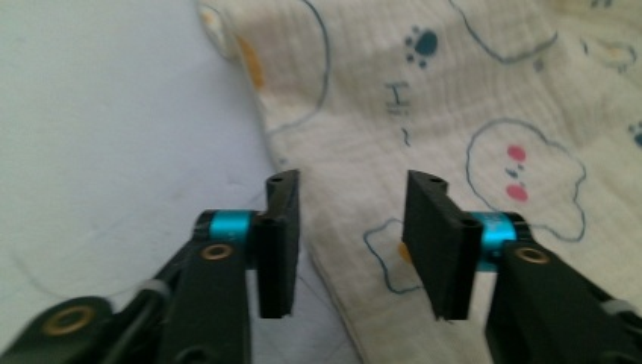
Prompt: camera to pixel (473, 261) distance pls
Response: 7.2 centimetres from the camera.

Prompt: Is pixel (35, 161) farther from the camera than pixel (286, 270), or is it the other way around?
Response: Pixel (35, 161), I'd say.

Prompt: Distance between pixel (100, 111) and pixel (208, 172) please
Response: About 5.7 centimetres.

